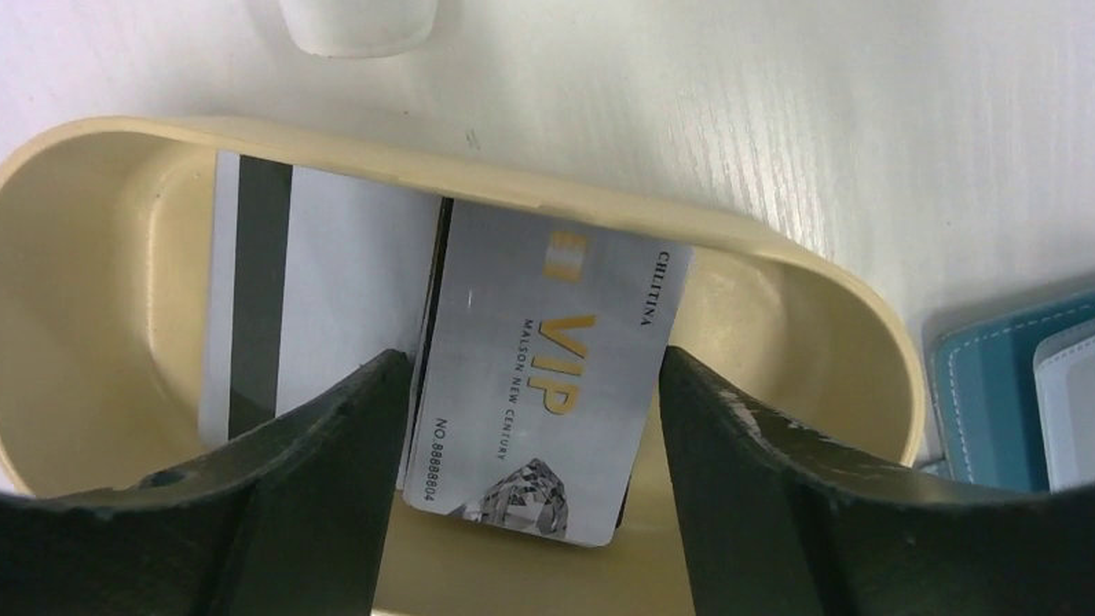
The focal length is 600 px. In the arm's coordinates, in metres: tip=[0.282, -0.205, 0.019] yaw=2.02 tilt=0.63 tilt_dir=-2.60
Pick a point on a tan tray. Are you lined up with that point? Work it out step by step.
Tan tray: at (91, 223)
Spot straight below the gripper: (532, 362)
Error right in the picture ≈ -0.101 m
Error up in the picture ≈ 0.037 m
Picture right, in the arm's axes = (cos(yaw), sin(yaw)) = (cos(2.02), sin(2.02)) = (-0.434, 0.901)
Picture up, in the arm's axes = (-sin(yaw), cos(yaw)) = (-0.901, -0.434)
Move = error right × picture right + error up × picture up = -0.101 × (-0.434, 0.901) + 0.037 × (-0.901, -0.434) = (0.010, -0.107) m
Target = tip + move = (0.282, -0.205) + (0.010, -0.107) = (0.292, -0.312) m
Length of the move = √(0.010² + (-0.107)²) = 0.107 m
Lined up (within 0.02 m)? 0.107 ≥ 0.02, so no
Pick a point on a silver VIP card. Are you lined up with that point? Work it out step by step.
Silver VIP card: at (553, 289)
Spot straight below the gripper: (532, 362)
Error right in the picture ≈ 0.006 m
Error up in the picture ≈ 0.021 m
Picture right, in the arm's axes = (cos(yaw), sin(yaw)) = (cos(2.02), sin(2.02)) = (-0.434, 0.901)
Picture up, in the arm's axes = (-sin(yaw), cos(yaw)) = (-0.901, -0.434)
Move = error right × picture right + error up × picture up = 0.006 × (-0.434, 0.901) + 0.021 × (-0.901, -0.434) = (-0.022, -0.004) m
Target = tip + move = (0.282, -0.205) + (-0.022, -0.004) = (0.260, -0.209) m
Length of the move = √((-0.022)² + (-0.004)²) = 0.022 m
Lined up (within 0.02 m)? 0.022 ≥ 0.02, so no
